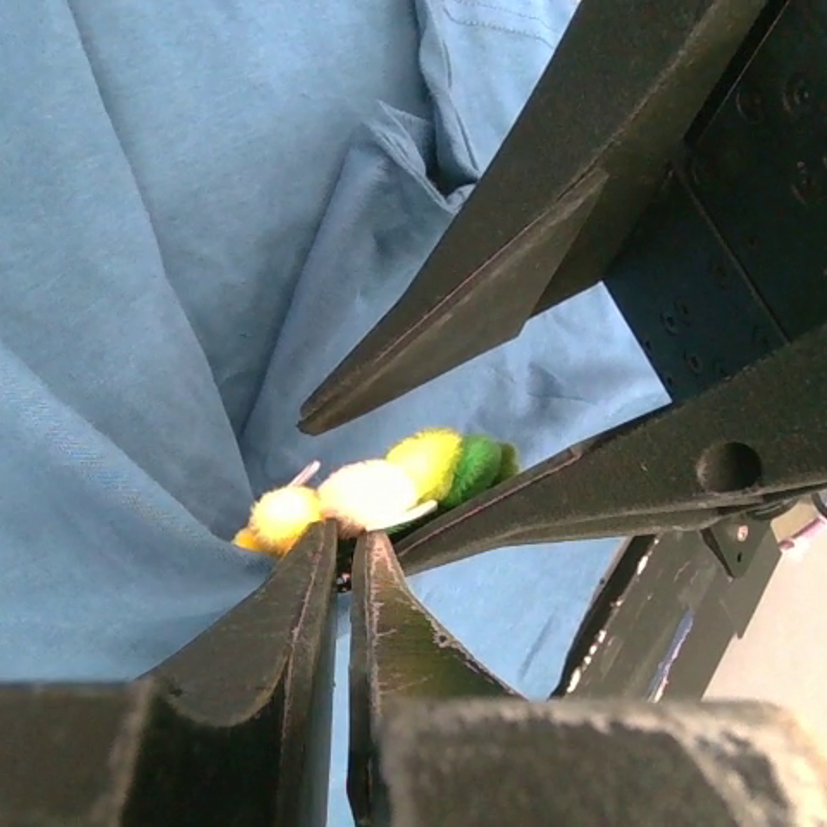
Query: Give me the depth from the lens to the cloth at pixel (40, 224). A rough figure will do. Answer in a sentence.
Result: The depth at the cloth is 18 centimetres.
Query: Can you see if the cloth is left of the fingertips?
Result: yes
